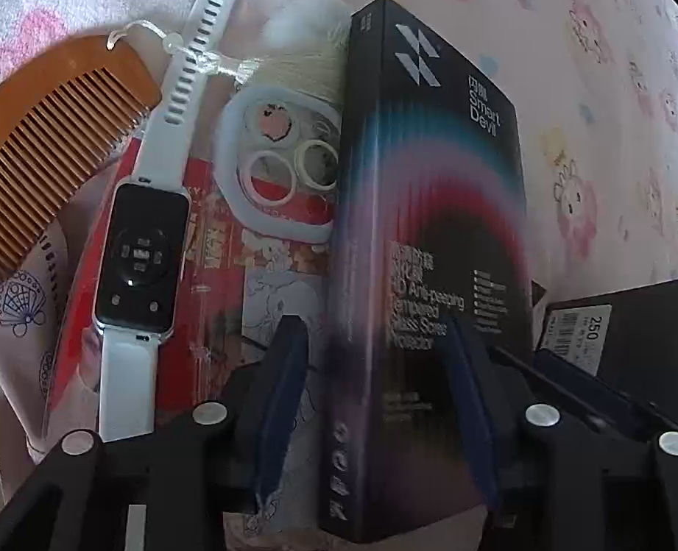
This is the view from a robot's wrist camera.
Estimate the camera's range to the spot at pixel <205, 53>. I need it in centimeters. Maybe 14.8 cm.
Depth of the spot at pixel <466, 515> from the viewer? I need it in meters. Roughly 0.213 m from the viewpoint.
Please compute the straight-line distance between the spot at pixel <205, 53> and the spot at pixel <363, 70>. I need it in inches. Straight line: 2.3 in.
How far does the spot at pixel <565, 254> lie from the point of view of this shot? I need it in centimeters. 28.5 cm, roughly.
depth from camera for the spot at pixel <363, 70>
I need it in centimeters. Somewhere near 14.7 cm.
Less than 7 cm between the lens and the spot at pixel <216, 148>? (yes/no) no
